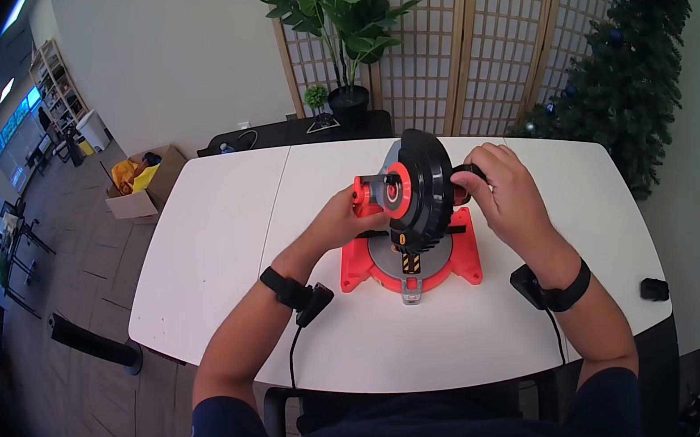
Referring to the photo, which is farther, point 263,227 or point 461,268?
point 263,227

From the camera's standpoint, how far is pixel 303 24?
29.89 inches

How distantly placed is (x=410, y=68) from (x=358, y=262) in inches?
39.23

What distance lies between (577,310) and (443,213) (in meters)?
0.201

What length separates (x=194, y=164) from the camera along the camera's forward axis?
2.530 ft

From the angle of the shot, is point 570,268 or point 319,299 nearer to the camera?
point 570,268

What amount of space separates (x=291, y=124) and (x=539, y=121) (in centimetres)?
124.8

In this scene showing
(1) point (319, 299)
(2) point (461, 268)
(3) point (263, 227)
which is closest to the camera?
(1) point (319, 299)

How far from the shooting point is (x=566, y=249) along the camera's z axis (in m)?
0.222

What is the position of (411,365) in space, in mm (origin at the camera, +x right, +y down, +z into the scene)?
(94, 245, 399)

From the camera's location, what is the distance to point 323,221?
392 mm

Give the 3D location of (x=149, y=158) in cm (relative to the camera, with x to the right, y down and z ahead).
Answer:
(-153.6, -42.1, 163.6)

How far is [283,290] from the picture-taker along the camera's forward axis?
34.6cm

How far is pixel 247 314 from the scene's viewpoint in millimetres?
318

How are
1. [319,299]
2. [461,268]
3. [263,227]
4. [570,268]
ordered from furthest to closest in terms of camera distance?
[263,227], [461,268], [319,299], [570,268]

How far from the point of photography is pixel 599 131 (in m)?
0.610

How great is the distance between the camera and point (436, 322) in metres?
0.441

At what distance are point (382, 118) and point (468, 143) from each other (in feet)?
1.846

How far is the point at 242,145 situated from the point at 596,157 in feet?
4.702

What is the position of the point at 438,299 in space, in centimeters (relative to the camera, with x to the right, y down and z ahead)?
(15.5, 14.7, 46.0)

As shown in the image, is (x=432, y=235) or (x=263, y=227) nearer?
(x=432, y=235)

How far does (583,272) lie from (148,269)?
0.892 m

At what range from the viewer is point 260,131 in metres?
1.388
